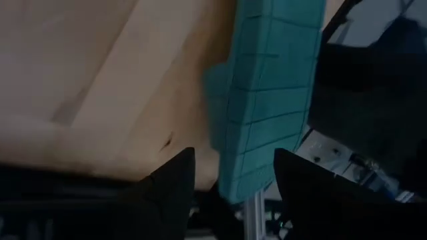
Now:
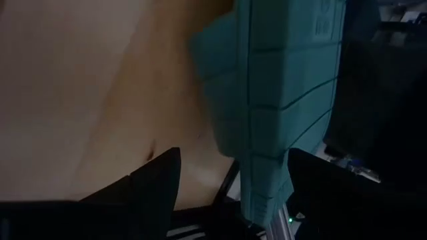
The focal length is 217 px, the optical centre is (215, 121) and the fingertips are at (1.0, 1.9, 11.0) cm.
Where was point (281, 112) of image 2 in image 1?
[243, 126]
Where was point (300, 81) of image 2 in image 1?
[264, 109]
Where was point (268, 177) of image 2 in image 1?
[232, 166]
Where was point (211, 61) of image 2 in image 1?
[212, 90]
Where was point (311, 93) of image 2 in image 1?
[276, 118]
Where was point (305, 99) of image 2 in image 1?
[268, 121]
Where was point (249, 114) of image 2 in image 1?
[226, 125]
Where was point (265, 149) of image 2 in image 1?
[232, 148]
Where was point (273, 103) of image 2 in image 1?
[239, 120]
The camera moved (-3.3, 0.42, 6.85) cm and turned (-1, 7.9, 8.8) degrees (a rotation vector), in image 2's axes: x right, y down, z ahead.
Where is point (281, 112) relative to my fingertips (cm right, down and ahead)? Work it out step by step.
Match in image 1: (243, 126)
Lens distortion: small
With the camera's turn undone = (243, 126) rotated by (1, -7.9, -8.8) degrees = (213, 120)
Shift in x = 213 - 281 = -68 px
Pixels from centre = 213 - 215 = -2 px
Depth = (focal length * move right - pixels from centre * move ahead) / shift = (217 * (-3.3) - (-2) * 6.85) / (-68) = (-716.1 - (-13.7)) / (-68) = -702.4 / (-68) = 10.3 cm
Right of the camera = (x - centre x) * depth / focal length = (281 - 215) * 10.3 / 217 = 3.1 cm
Down from the camera = (y - centre y) * depth / focal length = (112 - 121) * 10.3 / 217 = -0.4 cm
Offset = (right, down, depth) - fingertips = (3.1, -0.4, 10.3) - (1.0, 1.9, 11.0) = (2.1, -2.3, -0.7) cm
Between the fingers? no
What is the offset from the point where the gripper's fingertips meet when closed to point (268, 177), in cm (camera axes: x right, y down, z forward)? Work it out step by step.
Match in image 1: (232, 166)
Lens distortion: small
With the camera's turn undone = (232, 166) rotated by (1, -7.9, -8.8) degrees = (208, 161)
Shift in x = 208 - 268 = -60 px
Pixels from centre = 208 - 215 = -7 px
Depth = (focal length * move right - pixels from centre * move ahead) / shift = (217 * (-3.3) - (-7) * 6.85) / (-60) = (-716.1 - (-47.95)) / (-60) = -668.15 / (-60) = 11.1 cm
Right of the camera = (x - centre x) * depth / focal length = (268 - 215) * 11.1 / 217 = 2.7 cm
Down from the camera = (y - centre y) * depth / focal length = (177 - 121) * 11.1 / 217 = 2.9 cm
Offset = (right, down, depth) - fingertips = (2.7, 2.9, 11.1) - (1.0, 1.9, 11.0) = (1.7, 1.0, 0.1) cm
Between the fingers? yes
